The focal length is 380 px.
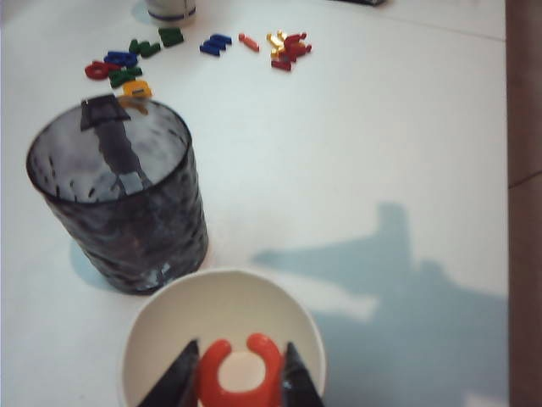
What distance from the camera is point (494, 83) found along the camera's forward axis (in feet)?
1.314

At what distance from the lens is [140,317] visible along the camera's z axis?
14.8cm

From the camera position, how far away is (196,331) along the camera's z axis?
0.171m

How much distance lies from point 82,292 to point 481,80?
41.6cm

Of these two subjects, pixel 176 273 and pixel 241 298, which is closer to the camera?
pixel 241 298

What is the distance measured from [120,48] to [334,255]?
0.328 m

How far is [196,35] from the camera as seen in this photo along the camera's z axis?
439 millimetres

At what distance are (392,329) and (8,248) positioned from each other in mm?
258

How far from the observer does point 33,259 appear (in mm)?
256

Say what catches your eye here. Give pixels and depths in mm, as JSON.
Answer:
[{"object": "paper cup", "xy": [222, 335], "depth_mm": 176}]

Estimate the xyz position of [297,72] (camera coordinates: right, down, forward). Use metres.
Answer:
(0.020, -0.138, 0.402)

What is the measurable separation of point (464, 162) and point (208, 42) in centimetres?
28.7

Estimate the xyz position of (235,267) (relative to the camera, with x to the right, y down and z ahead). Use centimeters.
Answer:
(-2.9, 4.2, 25.8)

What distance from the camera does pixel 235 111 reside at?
360 millimetres

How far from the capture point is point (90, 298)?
0.241m

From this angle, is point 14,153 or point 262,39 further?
point 262,39

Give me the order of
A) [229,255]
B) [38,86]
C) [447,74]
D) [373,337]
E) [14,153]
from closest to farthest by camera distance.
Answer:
[373,337] < [229,255] < [14,153] < [38,86] < [447,74]

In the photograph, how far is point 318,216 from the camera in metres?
0.287
